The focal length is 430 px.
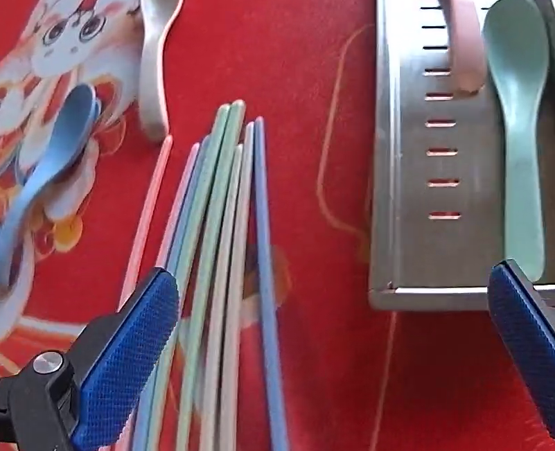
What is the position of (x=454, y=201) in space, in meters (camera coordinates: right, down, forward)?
(0.080, -0.009, 0.182)

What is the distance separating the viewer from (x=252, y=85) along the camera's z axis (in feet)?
0.77

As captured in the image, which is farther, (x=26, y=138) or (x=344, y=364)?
(x=26, y=138)

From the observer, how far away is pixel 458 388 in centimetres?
16.0

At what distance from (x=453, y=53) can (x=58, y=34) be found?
0.32m

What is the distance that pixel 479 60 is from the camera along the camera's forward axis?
7.29 inches

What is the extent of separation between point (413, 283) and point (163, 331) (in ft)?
0.36

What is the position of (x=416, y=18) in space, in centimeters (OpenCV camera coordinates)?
(7.8, -11.8, 21.6)

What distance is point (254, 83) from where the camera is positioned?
235 mm

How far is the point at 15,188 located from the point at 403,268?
0.27 meters

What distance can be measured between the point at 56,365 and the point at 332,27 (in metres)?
0.23

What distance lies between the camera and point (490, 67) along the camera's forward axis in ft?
0.62

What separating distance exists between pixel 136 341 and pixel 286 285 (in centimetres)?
10.7

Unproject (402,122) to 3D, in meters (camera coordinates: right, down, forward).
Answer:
(0.061, -0.050, 0.200)

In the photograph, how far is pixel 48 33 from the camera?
32.3 cm

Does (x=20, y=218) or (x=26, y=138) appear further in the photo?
(x=26, y=138)

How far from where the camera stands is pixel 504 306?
98 millimetres

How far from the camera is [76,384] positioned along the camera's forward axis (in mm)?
74

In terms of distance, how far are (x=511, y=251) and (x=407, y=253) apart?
45mm

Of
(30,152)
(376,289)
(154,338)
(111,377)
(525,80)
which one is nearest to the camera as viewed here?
(111,377)

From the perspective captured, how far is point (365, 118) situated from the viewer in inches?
8.21

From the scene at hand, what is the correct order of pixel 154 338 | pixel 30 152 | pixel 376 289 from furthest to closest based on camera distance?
pixel 30 152 > pixel 376 289 > pixel 154 338

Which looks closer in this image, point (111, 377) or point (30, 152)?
point (111, 377)
